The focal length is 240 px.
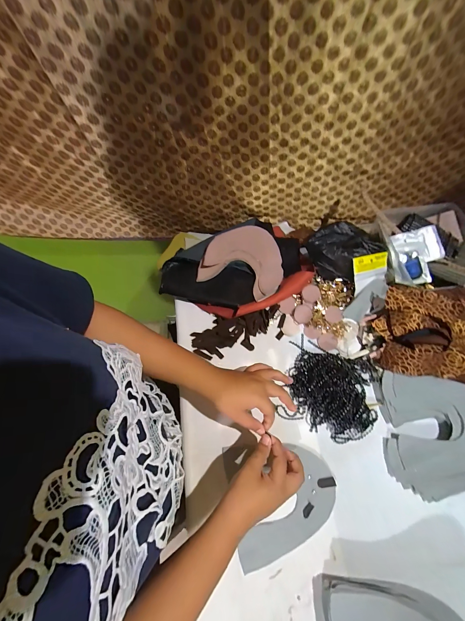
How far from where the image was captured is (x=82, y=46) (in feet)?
1.010

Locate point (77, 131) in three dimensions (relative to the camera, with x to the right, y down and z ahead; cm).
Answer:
(-24.8, -28.7, 39.1)

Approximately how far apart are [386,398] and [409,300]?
17.7 centimetres

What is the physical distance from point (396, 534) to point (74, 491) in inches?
17.98

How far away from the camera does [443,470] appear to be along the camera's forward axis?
37.3 cm

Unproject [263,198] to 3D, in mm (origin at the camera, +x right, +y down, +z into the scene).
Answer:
(68, -244, 532)

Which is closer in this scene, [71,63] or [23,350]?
[23,350]

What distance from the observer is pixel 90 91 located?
1.135ft

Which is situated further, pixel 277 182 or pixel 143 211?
pixel 143 211

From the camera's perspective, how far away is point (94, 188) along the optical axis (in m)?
0.499

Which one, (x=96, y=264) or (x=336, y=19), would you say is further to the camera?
(x=96, y=264)

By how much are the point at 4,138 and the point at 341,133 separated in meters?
0.567

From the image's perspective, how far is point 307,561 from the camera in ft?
1.132

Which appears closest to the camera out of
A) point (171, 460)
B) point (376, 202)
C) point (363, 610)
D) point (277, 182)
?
point (171, 460)

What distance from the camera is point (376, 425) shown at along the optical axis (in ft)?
1.381

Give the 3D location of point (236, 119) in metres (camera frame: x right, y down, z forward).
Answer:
(0.006, -0.303, 0.388)

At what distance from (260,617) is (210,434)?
230mm

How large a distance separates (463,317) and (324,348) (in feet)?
0.749

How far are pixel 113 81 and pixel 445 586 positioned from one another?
839 millimetres

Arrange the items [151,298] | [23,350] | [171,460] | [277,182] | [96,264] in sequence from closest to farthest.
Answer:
[23,350] → [171,460] → [277,182] → [96,264] → [151,298]

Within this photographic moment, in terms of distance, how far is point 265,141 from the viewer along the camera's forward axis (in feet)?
1.371

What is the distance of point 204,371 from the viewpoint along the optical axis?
34.6cm

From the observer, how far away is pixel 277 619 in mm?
324
